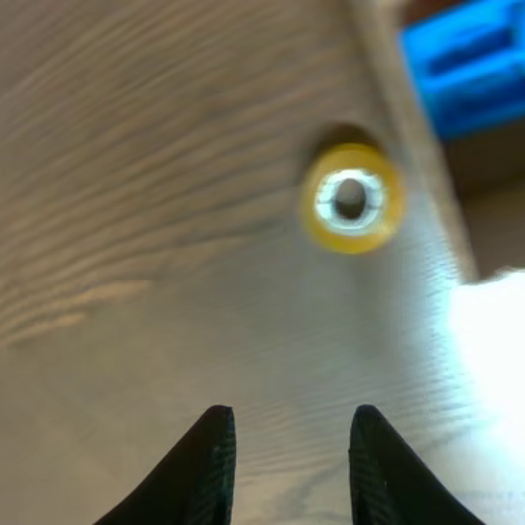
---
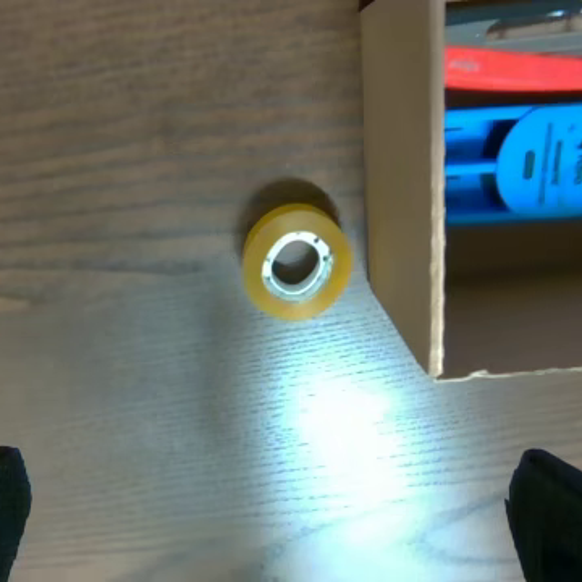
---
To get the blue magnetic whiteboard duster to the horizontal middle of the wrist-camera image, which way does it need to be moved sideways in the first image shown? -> Left
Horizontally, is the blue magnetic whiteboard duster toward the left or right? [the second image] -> Right
